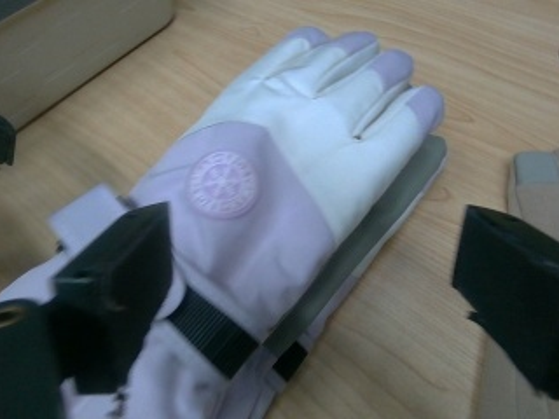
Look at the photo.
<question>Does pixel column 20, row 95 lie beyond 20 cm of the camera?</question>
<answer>Yes</answer>
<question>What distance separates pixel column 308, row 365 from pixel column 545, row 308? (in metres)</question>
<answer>Around 0.131 m</answer>
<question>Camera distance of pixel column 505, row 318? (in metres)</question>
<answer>Around 0.078 m</answer>
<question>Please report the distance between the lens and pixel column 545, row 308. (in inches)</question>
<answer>Around 2.7 in</answer>
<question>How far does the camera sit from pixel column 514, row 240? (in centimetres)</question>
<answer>Around 7.5 cm</answer>
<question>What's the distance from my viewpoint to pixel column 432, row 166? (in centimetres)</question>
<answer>Around 21.3 cm</answer>
